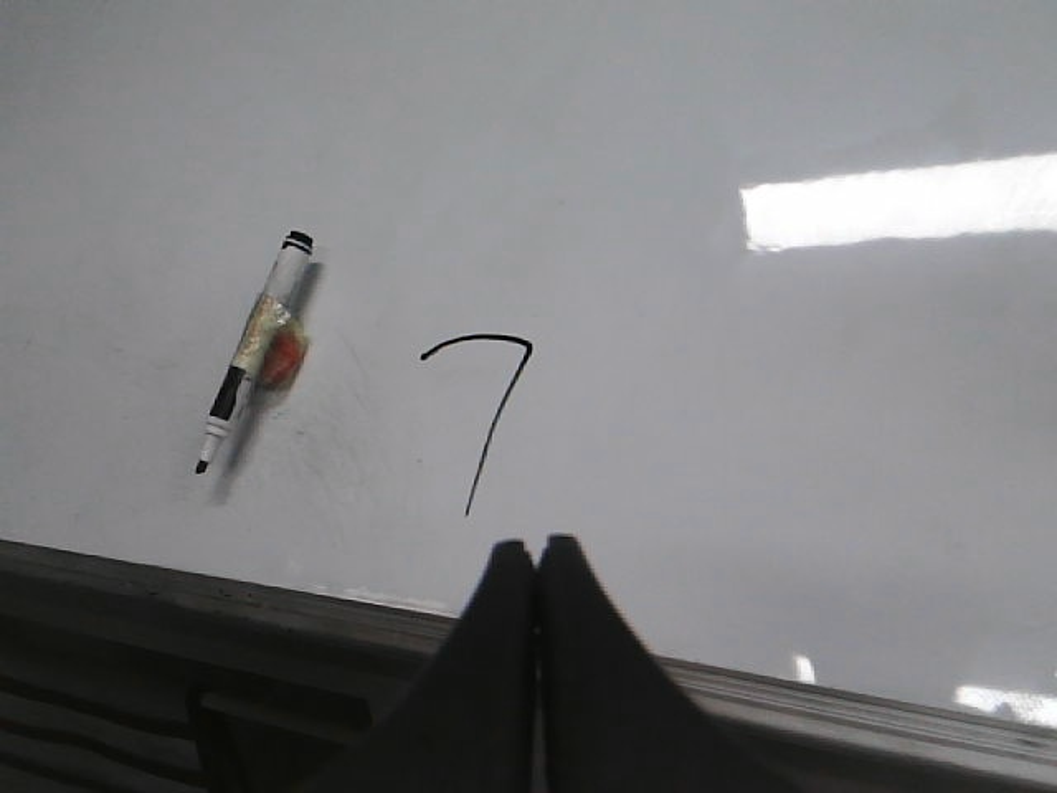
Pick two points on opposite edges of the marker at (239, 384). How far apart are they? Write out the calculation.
Actual size ≈ 13.7 cm
Opposite edges: (198, 473), (308, 237)
Size in pixels = √((308 − 198)² + (473 − 237)²) = 260 px
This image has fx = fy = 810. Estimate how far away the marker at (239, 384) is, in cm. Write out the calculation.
Depth = focal length × actual size ÷ size in pixels = 810 × 13.7 ÷ 260 = 42.7 cm
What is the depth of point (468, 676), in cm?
7.8
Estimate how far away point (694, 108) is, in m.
0.387
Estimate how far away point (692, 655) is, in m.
0.312
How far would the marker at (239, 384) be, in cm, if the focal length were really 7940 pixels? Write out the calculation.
Depth = focal length × actual size ÷ size in pixels = 7940 × 13.7 ÷ 260 = 418.4 cm
